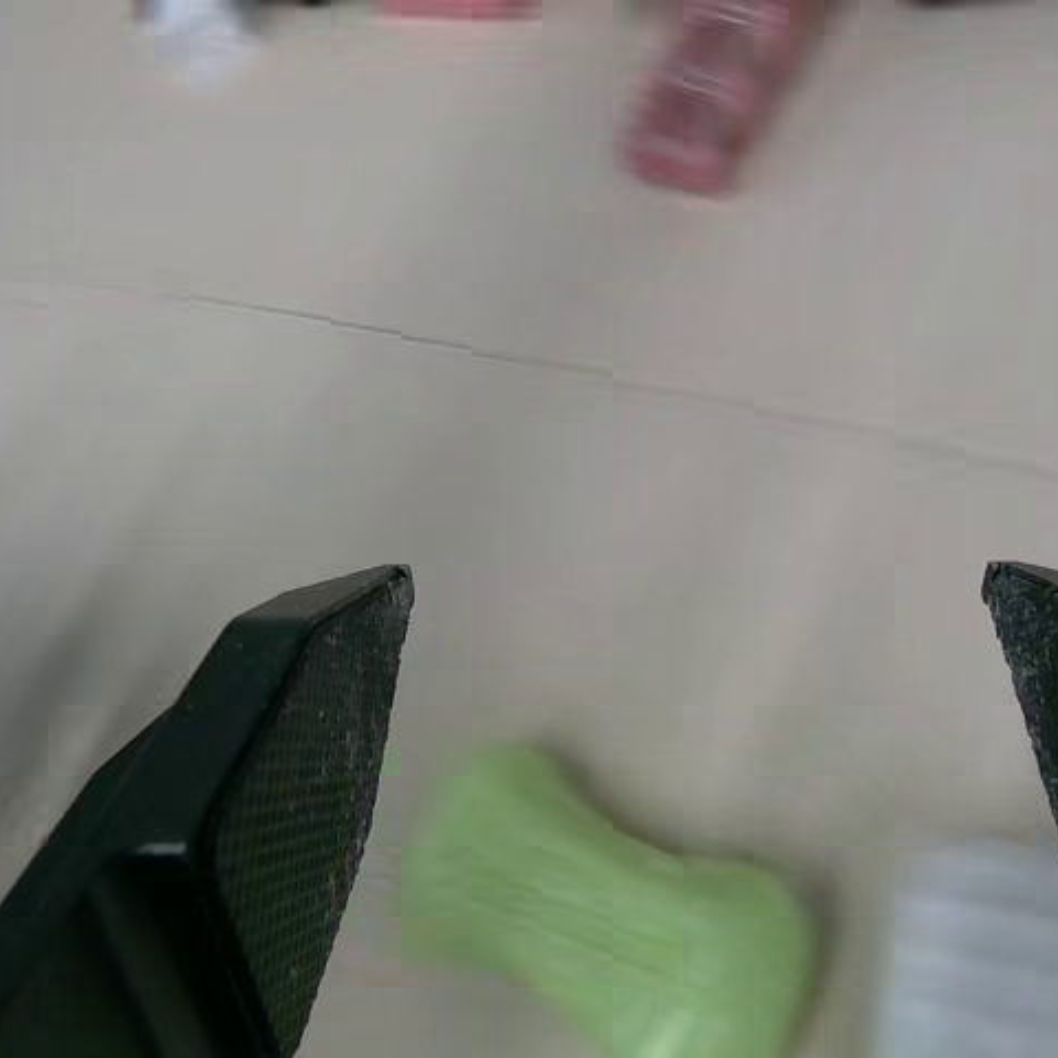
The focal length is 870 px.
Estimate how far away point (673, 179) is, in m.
0.27
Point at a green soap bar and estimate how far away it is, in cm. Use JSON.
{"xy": [673, 957], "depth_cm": 15.5}
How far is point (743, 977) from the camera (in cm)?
15.1
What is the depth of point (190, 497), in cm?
29.8
